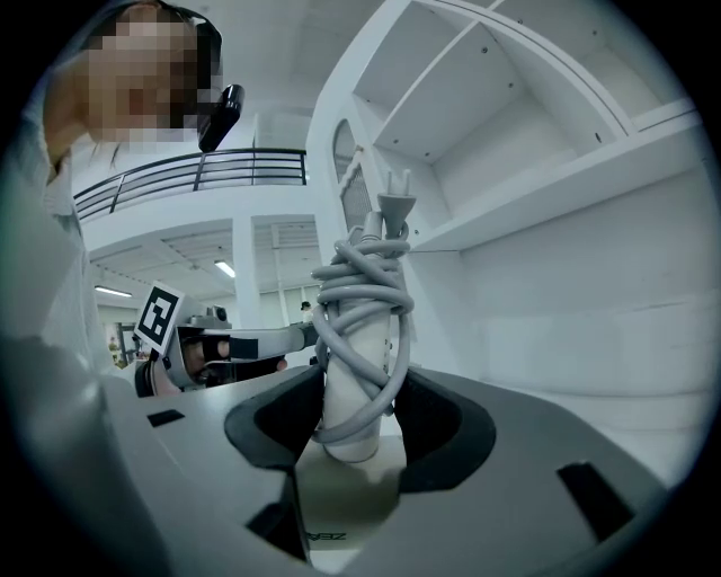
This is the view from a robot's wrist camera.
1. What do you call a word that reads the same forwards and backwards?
A palindrome
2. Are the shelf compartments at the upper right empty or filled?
The shelf compartments that can be seen look empty.
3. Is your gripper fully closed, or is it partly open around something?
It is partly open, with its jaws on either side of an object.
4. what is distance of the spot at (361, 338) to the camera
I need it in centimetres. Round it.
approx. 9 centimetres
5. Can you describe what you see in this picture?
A gripper with black pads holds a pale object wrapped in a grey cord with a plug, beside white shelves, while a person with a blurred face stands at the left and a black railing runs along an upper level behind.
